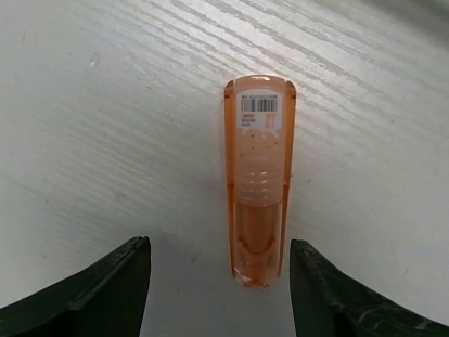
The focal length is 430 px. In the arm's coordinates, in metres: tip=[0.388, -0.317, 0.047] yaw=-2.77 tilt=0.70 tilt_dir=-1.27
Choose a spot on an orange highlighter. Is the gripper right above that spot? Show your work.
Orange highlighter: pixel (259, 181)
Where the gripper would land: (216, 226)
Gap right in the picture: about 0.017 m
Gap up in the picture: about 0.021 m
Picture right, in the arm's axes = (cos(yaw), sin(yaw)) = (cos(-2.77), sin(-2.77)) = (-0.932, -0.363)
Picture up, in the arm's axes = (-sin(yaw), cos(yaw)) = (0.363, -0.932)
Move = gap right * picture right + gap up * picture up = 0.017 * (-0.932, -0.363) + 0.021 * (0.363, -0.932) = (-0.008, -0.026) m
Target = tip + move = (0.388, -0.317) + (-0.008, -0.026) = (0.380, -0.343) m
Distance to move = sqrt((-0.008)^2 + (-0.026)^2) = 0.027 m
Lined up (within 0.02 m)? 0.027 >= 0.02, so no
